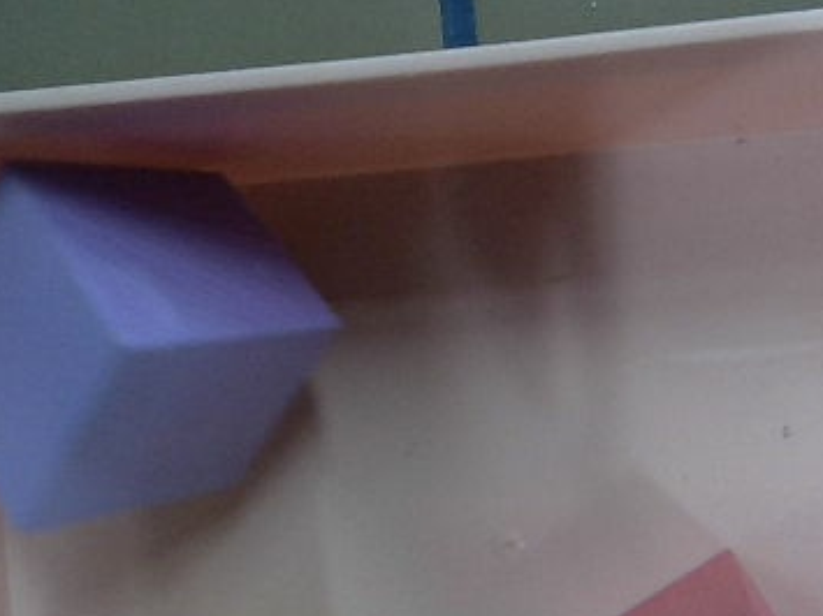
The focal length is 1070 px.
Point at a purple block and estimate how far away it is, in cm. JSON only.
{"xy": [121, 339], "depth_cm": 23.5}
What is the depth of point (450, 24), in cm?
31.2
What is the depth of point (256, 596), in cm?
31.6
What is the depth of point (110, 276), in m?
0.244
